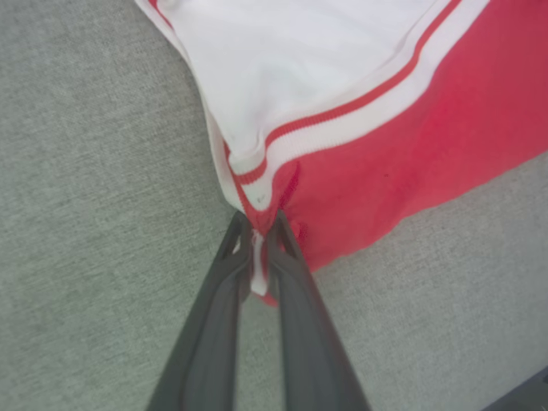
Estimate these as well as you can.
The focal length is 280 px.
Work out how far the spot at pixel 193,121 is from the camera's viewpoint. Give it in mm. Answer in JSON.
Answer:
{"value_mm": 109}
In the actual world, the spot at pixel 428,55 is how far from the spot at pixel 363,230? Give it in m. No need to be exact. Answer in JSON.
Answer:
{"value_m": 0.08}
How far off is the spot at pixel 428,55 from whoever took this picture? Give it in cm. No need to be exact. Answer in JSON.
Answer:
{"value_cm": 12}
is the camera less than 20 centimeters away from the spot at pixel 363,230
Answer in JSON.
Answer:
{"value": true}
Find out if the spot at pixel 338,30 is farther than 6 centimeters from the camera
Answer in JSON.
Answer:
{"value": true}
